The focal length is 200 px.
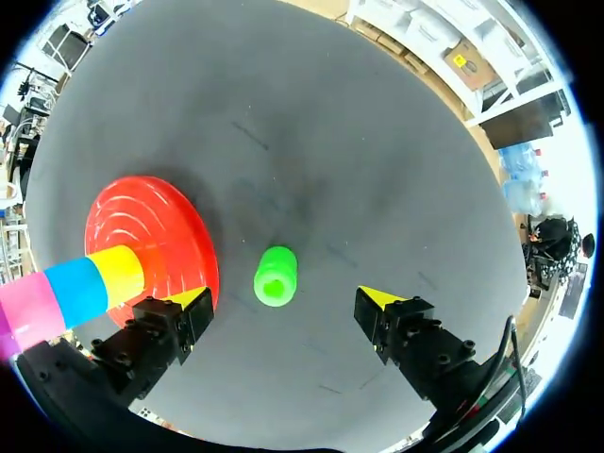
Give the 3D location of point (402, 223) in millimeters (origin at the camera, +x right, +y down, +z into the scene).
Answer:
(97, 2, 154)

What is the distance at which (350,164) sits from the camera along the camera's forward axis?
0.151 metres

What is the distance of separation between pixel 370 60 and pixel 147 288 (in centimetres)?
30.5

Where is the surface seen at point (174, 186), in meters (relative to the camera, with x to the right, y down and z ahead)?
(-0.102, -0.030, 0.152)

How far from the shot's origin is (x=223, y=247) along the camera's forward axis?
155mm

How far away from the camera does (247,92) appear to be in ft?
0.482

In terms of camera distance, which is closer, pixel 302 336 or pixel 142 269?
pixel 142 269

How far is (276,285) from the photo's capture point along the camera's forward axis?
0.343 ft

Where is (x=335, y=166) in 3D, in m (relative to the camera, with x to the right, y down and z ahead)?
(0.035, -0.043, 0.151)

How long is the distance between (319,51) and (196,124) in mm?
139

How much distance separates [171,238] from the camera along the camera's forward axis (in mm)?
133

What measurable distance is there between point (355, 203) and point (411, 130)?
9.5 cm

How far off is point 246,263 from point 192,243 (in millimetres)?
46

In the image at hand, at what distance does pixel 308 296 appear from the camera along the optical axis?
0.157 m

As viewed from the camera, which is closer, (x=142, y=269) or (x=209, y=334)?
(x=142, y=269)

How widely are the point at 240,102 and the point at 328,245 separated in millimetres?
143

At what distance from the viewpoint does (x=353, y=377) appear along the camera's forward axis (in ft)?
0.535

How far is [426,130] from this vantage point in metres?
0.149

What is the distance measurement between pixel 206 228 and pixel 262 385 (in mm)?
179

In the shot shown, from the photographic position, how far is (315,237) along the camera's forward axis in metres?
0.155
